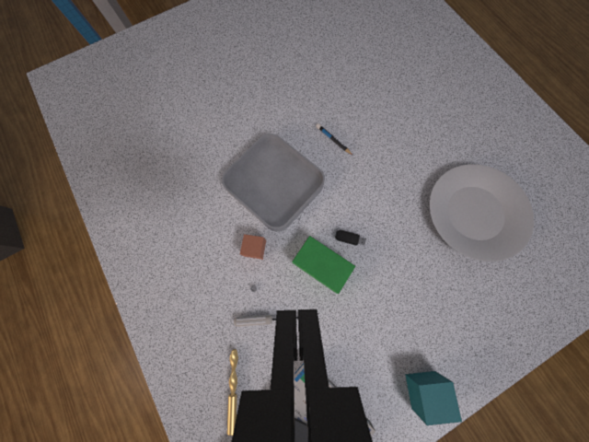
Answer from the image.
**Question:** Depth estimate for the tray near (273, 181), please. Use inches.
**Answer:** 18.5

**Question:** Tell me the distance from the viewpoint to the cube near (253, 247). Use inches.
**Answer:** 16.1

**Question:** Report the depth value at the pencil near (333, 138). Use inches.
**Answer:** 19.0

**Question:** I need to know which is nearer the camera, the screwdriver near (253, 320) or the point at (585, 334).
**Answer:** screwdriver near (253, 320)

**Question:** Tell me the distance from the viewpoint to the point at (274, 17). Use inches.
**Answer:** 22.5

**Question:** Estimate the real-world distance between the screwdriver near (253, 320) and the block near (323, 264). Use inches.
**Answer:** 5.5

